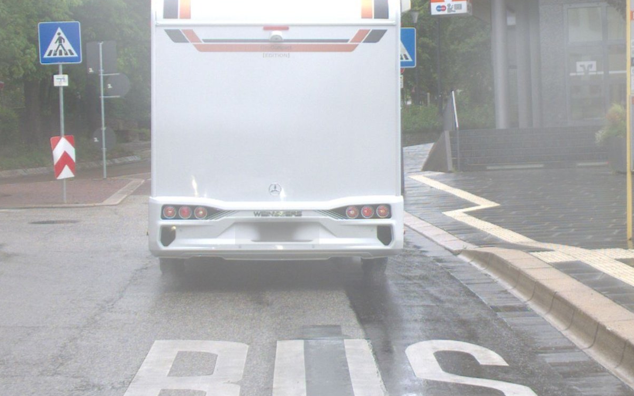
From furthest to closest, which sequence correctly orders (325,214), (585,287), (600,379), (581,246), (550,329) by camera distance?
(581,246) → (325,214) → (585,287) → (550,329) → (600,379)

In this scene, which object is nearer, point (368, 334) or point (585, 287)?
point (368, 334)

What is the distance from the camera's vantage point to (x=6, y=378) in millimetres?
10886

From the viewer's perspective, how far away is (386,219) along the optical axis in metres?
15.6

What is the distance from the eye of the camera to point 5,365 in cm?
1152

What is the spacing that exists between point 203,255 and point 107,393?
526cm

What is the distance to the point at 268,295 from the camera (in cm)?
1564

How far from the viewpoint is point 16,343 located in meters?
12.6

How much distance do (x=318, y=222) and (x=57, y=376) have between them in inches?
195

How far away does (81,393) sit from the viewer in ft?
33.8

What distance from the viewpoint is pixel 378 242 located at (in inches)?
618

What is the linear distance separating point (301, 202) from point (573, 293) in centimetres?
270

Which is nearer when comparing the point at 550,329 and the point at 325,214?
the point at 550,329

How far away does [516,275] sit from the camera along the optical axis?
56.0 feet

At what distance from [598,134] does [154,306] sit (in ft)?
90.3

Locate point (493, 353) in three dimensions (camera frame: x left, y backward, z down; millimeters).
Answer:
(-1176, -12100, 1031)

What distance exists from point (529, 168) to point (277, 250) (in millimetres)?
24999

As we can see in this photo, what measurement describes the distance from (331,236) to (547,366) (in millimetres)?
4466

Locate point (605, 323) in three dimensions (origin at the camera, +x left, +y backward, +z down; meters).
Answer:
(-1.98, -12.41, 0.86)

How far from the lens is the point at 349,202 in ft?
51.5

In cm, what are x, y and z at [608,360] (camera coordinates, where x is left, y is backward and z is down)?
(-188, -1171, 105)

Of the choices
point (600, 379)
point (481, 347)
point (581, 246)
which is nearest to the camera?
point (600, 379)

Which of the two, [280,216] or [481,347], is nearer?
[481,347]
